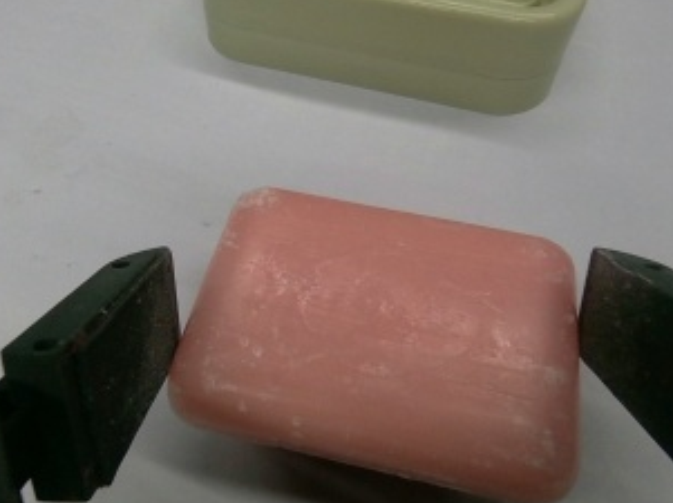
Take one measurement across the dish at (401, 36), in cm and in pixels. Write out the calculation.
True size ≈ 11.3 cm
Edge pixels: (217, 51), (564, 51)
Size in the image = 564 - 217 = 347 px
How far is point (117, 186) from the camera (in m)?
0.145
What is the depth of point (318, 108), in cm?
16.0
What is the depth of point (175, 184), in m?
0.145
